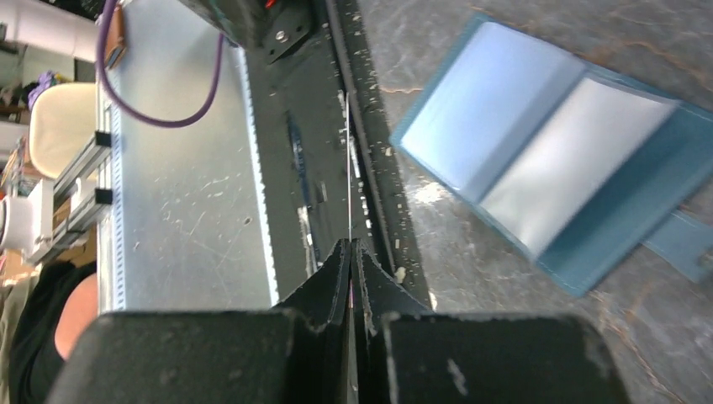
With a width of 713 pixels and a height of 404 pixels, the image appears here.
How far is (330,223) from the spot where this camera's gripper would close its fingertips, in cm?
15.7

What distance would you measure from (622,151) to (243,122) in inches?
13.44

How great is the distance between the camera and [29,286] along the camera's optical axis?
848 millimetres

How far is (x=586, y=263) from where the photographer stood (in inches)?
7.34

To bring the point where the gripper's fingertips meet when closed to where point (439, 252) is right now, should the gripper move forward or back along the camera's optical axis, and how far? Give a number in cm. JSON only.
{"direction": "forward", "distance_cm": 9.4}

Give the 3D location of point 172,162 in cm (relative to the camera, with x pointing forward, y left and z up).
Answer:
(48.7, 24.5, 5.6)

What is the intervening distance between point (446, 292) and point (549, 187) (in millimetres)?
93

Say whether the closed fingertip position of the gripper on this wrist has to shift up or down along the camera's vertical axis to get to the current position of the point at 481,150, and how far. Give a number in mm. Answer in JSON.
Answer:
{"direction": "up", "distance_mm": 49}

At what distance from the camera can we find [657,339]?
0.561ft

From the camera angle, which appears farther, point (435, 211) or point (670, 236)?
point (435, 211)

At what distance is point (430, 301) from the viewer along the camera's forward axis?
24.4 cm

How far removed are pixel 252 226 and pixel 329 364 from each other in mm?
331

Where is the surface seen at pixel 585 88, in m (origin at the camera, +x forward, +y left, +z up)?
(0.190, -0.122, 0.061)

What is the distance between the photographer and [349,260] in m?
0.114

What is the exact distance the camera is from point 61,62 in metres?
3.945

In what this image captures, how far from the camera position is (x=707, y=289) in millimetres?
163

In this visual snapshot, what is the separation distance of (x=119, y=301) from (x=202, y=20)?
433mm

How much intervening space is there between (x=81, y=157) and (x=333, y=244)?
0.626 metres

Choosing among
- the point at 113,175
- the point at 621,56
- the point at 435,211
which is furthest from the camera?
the point at 113,175

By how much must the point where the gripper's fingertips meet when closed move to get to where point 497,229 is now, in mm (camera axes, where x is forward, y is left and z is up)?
(67, -86, 2)

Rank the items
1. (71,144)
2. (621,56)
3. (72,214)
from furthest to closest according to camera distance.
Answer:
1. (71,144)
2. (72,214)
3. (621,56)

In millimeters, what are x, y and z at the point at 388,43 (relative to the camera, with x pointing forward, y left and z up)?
(287, -26, 127)

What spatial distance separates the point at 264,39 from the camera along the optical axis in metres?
0.370

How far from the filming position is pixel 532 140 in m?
0.205

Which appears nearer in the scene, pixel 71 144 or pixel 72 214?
pixel 72 214

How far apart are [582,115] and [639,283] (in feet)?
0.288

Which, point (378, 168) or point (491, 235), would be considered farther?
point (378, 168)
